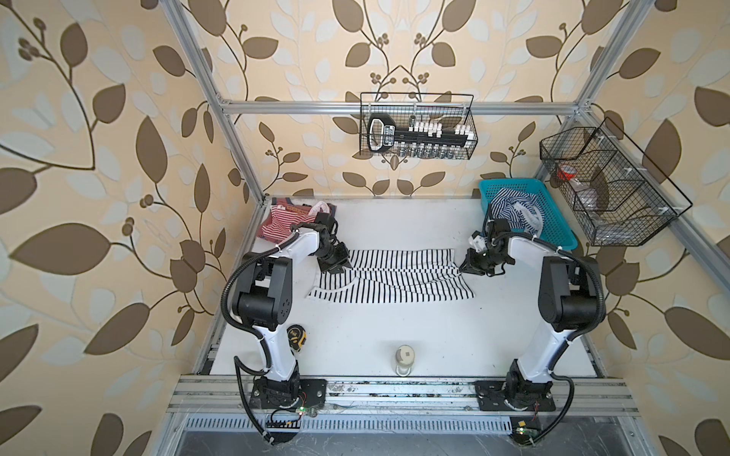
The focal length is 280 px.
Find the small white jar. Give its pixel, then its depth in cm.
(405, 354), 72.2 cm
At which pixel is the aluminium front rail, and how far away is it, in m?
(213, 409), 0.739 m
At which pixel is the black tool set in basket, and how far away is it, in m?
(419, 138), 0.850 m
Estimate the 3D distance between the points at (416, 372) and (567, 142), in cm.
90.3
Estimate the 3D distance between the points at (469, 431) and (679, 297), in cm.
59.0
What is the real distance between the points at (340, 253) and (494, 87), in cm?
72.0
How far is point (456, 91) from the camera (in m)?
0.909
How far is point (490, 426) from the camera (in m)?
0.714
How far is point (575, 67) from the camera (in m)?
0.851
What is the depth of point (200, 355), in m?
0.870
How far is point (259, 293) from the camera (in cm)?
52.4
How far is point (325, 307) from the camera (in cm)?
93.0
